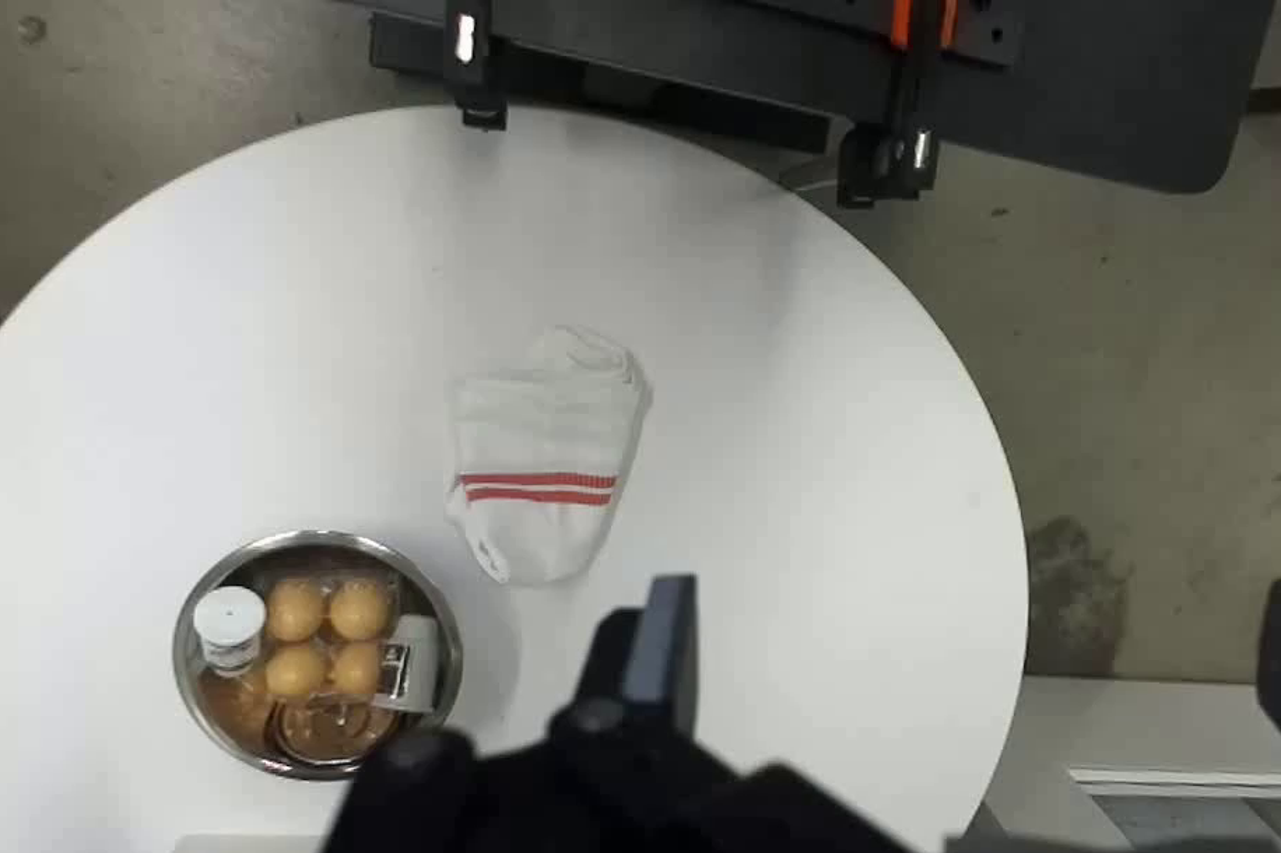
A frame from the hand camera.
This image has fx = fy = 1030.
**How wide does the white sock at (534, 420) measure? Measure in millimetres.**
Something like 134 mm.

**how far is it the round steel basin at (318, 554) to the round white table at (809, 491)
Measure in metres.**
Straight line: 0.383 m.

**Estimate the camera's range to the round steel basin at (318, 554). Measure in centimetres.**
Roughly 77.7 cm.

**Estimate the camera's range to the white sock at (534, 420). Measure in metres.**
Roughly 0.776 m.

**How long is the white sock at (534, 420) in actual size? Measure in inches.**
Roughly 8.0 in.

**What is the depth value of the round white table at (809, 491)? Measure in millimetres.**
The camera is 848 mm from the round white table at (809, 491).

